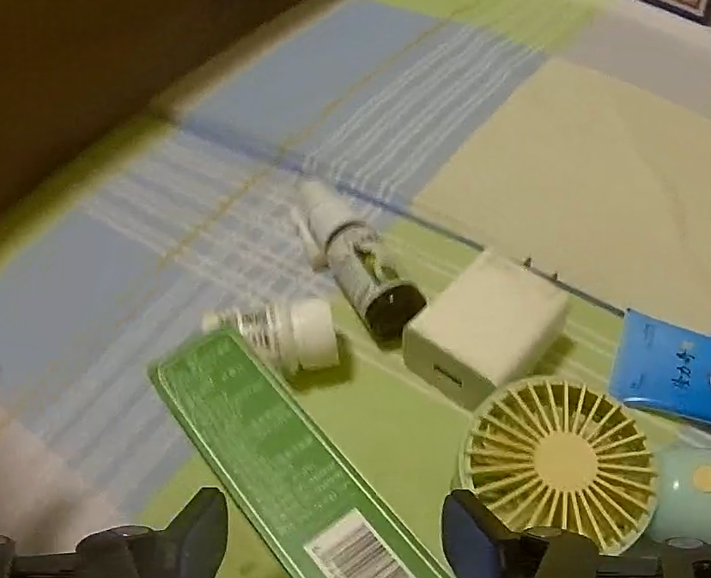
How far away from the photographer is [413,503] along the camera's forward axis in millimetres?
203

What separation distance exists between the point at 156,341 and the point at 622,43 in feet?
1.139

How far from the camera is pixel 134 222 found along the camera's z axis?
29.5 cm

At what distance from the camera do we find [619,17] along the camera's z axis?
0.408 m

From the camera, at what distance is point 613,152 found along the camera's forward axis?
0.312m

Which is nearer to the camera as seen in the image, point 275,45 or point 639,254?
point 639,254

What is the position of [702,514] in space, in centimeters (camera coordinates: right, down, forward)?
(10.7, 6.6, 16.6)

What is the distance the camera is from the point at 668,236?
274mm

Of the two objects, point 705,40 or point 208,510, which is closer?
point 208,510

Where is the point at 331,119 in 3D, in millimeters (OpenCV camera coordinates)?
(-12, -90, 335)

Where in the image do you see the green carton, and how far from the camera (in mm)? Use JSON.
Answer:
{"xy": [310, 503], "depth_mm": 147}

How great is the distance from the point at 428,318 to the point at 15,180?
0.234 metres

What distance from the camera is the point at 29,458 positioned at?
216mm

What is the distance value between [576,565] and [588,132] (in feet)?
0.935

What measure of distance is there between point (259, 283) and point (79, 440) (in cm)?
9.7

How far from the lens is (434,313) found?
0.732 feet

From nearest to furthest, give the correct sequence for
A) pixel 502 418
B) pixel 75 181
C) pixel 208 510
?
1. pixel 208 510
2. pixel 502 418
3. pixel 75 181

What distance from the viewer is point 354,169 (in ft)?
1.013
